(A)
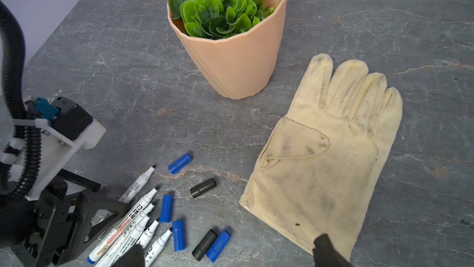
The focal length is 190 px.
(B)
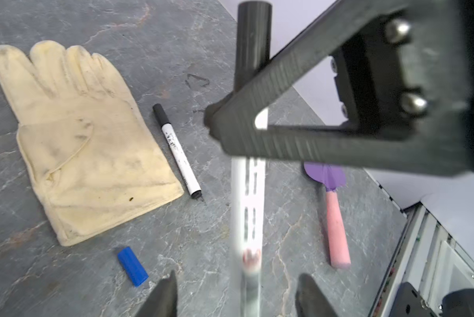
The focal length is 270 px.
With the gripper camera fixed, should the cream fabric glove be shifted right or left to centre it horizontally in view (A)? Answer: Left.
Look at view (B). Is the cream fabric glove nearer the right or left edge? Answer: Left.
